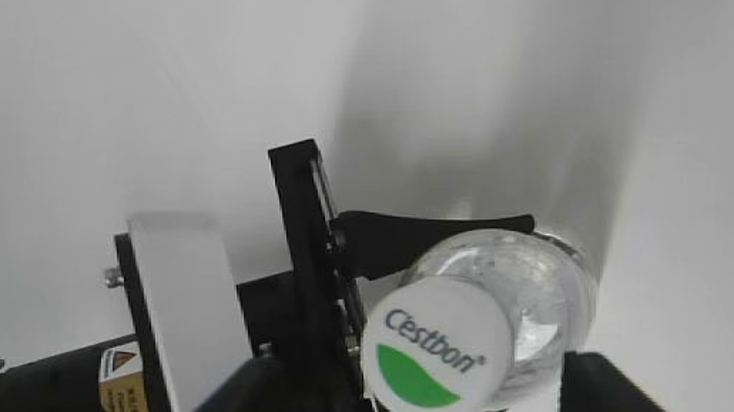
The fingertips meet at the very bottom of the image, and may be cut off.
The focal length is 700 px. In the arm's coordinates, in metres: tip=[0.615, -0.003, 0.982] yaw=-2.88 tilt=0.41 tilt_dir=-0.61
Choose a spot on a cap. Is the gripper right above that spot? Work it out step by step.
Cap: pixel (436, 347)
Spot straight below the gripper: (460, 360)
Offset right in the image: about -0.006 m
Offset up in the image: about 0.003 m
Image right, in the arm's axes = (cos(yaw), sin(yaw)) = (cos(-2.88), sin(-2.88)) = (-0.966, -0.259)
Image up, in the arm's axes = (-sin(yaw), cos(yaw)) = (0.259, -0.966)
Move = offset right * image right + offset up * image up = -0.006 * (-0.966, -0.259) + 0.003 * (0.259, -0.966) = (0.007, -0.001) m
New position = tip + move = (0.615, -0.003) + (0.007, -0.001) = (0.622, -0.004) m
Length of the move = sqrt(0.007^2 + (-0.001)^2) = 0.007 m
Lined up (within 0.02 m)? 0.007 < 0.02, so yes
